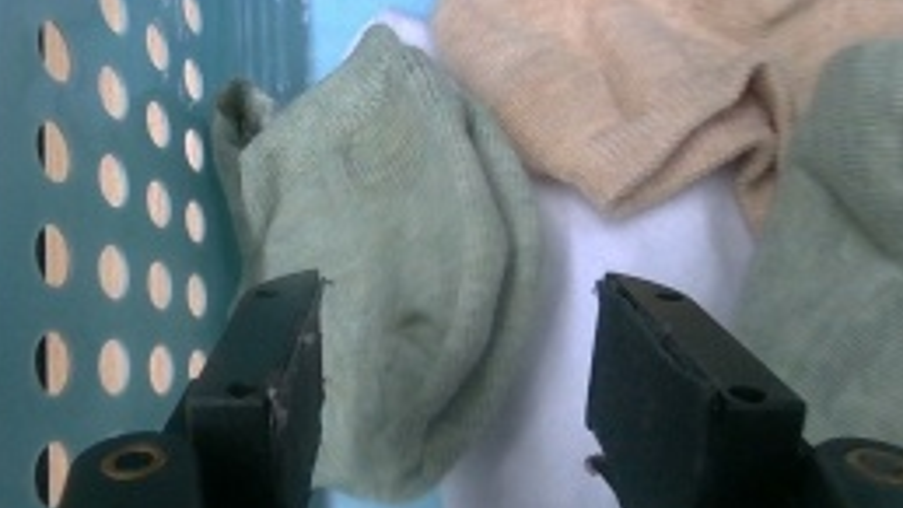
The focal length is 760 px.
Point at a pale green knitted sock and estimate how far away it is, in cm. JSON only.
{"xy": [376, 187], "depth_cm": 11.8}
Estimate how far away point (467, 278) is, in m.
0.10
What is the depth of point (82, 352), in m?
0.11
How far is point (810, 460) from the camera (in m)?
0.07
